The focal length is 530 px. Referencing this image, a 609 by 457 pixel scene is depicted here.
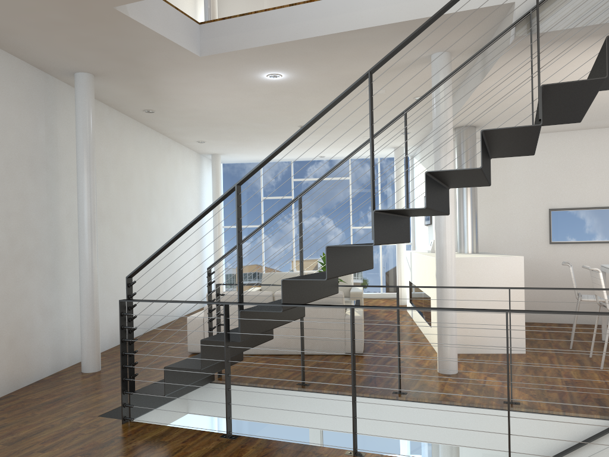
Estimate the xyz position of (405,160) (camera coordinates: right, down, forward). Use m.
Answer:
(0.64, -0.51, 3.31)

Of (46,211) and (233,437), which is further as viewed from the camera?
(46,211)

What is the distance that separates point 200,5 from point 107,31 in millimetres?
5628

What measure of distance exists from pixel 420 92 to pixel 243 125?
2238mm

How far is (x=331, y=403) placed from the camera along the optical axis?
357cm

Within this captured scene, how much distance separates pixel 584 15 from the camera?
2976mm

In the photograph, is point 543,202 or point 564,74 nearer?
point 564,74

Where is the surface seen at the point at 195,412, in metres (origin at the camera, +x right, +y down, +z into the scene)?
(-0.82, 1.28, 3.98)

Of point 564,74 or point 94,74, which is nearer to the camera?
point 564,74

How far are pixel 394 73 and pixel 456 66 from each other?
0.50 metres

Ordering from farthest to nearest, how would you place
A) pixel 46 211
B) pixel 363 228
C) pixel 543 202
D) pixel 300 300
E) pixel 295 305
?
1. pixel 363 228
2. pixel 543 202
3. pixel 46 211
4. pixel 300 300
5. pixel 295 305

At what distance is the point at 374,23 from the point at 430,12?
357 millimetres

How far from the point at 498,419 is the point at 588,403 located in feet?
1.83

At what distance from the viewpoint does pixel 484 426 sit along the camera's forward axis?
10.5 ft

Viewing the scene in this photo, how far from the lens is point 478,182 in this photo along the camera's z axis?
9.72ft

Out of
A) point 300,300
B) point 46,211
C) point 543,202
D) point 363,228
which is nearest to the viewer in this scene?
point 300,300

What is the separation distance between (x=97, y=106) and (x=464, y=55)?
336 cm

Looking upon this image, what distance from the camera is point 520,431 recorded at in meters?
3.13

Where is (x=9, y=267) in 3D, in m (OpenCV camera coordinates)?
(-2.08, 0.18, 3.72)

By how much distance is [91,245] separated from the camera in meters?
4.23

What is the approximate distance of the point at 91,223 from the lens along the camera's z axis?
4.24 m

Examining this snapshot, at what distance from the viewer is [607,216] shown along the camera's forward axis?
235 inches

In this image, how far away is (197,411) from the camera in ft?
13.0
